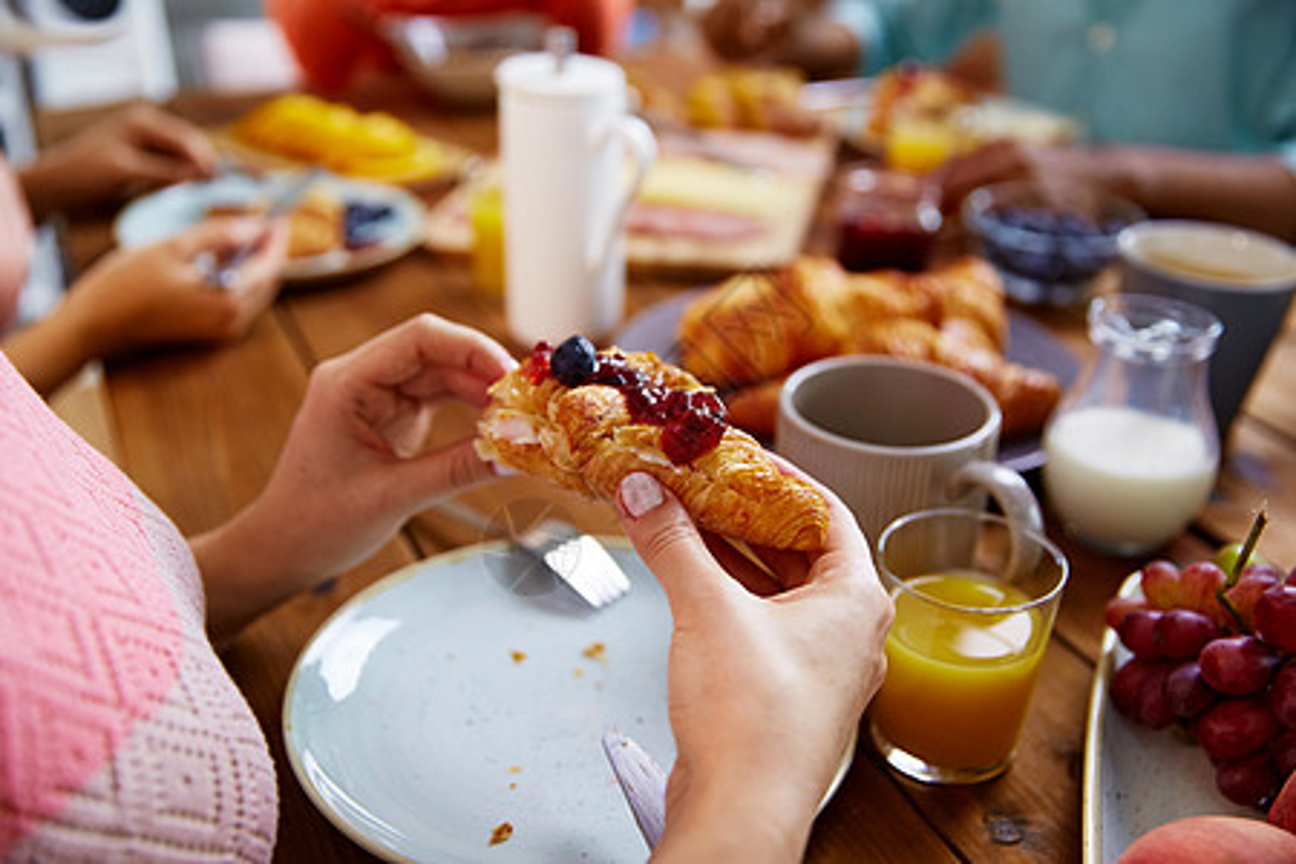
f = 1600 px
In real life, the white jug is about 157 mm long.
Between the drinking glass at (963, 640) and the white plate at (252, 191), the nearer to the camera turns out to be the drinking glass.
Tip to tip, the white plate at (252, 191) measures about 195 mm.
The drinking glass at (963, 640) lies at a distance from the white jug at (565, 191) of about 375 mm.
The range from the camera to the white jug is 884 mm.
From one end to the other, the drinking glass at (963, 640) is roughly 106 mm.
